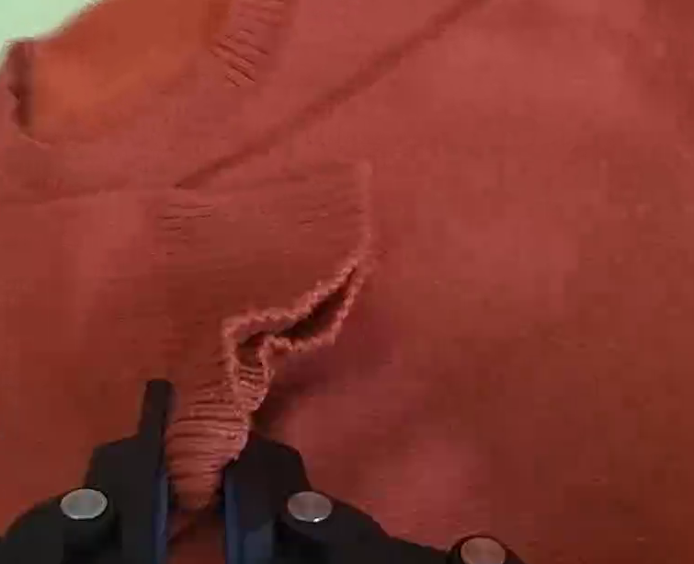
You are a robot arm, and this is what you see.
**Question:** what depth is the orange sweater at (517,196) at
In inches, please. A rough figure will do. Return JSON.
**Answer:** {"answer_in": 5}

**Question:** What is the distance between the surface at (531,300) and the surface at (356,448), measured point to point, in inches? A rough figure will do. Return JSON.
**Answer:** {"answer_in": 2}

